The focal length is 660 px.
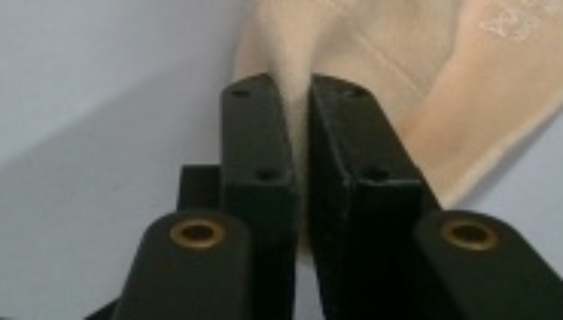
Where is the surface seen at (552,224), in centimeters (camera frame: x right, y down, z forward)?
(5.9, 1.4, 15.0)

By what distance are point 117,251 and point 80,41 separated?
0.04 meters

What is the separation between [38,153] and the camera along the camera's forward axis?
10.8cm

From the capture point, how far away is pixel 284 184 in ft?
0.26

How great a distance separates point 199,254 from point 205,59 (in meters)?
0.07

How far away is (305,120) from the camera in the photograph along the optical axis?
0.333ft

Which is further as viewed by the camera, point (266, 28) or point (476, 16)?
point (476, 16)

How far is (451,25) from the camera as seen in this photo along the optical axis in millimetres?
145

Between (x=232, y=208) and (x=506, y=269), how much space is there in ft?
0.10

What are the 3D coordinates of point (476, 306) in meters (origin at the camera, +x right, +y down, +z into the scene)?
(0.018, 0.013, 0.063)

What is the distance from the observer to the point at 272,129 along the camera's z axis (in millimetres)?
89

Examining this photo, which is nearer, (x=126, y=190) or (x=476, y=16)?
(x=126, y=190)

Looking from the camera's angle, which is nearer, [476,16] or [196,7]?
[196,7]

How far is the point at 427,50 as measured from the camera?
13.7 cm

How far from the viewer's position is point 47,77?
0.11m

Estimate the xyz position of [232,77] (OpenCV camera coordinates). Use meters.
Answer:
(-0.009, -0.016, 0.124)

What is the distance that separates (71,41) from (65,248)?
0.04 m

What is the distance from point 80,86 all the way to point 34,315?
4.0 centimetres

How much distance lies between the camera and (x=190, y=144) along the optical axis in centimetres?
12.0

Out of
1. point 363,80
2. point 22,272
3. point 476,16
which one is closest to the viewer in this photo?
point 22,272

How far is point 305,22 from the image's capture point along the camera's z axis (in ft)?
0.37

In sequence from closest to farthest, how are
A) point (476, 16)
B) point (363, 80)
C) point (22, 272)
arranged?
point (22, 272)
point (363, 80)
point (476, 16)
